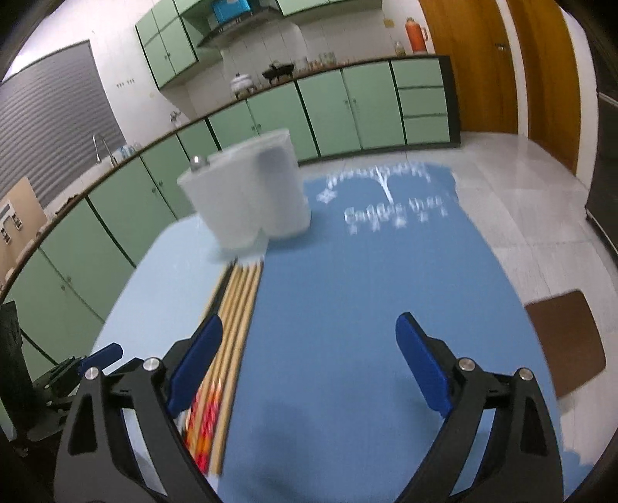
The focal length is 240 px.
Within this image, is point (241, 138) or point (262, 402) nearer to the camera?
point (262, 402)

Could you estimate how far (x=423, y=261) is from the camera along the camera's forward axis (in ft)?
0.70

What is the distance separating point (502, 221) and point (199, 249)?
1215mm

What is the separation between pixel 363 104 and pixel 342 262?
5.688 ft

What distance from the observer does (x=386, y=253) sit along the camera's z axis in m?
0.24

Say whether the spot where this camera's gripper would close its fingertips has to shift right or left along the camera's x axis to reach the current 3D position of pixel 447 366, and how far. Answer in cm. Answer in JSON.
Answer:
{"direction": "right", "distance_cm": 4.9}

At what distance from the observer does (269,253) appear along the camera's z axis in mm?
296

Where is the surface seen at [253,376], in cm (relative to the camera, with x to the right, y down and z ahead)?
(-4.7, 10.2, 17.5)

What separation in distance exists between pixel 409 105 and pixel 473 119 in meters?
0.96

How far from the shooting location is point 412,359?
0.292ft

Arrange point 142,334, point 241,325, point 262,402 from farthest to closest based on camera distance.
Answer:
point 142,334 → point 241,325 → point 262,402

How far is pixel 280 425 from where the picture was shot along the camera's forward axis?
138 millimetres

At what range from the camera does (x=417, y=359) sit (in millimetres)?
84

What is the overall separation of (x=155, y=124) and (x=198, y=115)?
0.68m

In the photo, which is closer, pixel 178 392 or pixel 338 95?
pixel 178 392

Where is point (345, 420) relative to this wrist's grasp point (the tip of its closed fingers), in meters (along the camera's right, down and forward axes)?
(0.023, 0.076, 0.001)

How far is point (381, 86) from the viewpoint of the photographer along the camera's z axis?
136.3 cm

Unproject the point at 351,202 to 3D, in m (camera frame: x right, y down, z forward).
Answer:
(0.059, -0.071, 0.325)

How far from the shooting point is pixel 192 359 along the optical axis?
0.250 ft

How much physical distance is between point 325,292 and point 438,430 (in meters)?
0.16

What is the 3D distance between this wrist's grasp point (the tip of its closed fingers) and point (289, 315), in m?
0.09

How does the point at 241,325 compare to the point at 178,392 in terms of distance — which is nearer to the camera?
the point at 178,392

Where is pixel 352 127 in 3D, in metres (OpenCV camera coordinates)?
(0.336, -0.992, 1.666)

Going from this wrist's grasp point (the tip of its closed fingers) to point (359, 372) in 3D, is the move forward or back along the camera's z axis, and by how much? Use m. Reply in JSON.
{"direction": "forward", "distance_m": 0.026}

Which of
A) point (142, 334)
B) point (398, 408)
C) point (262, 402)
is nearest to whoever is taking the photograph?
point (398, 408)

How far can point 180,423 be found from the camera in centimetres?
14.5
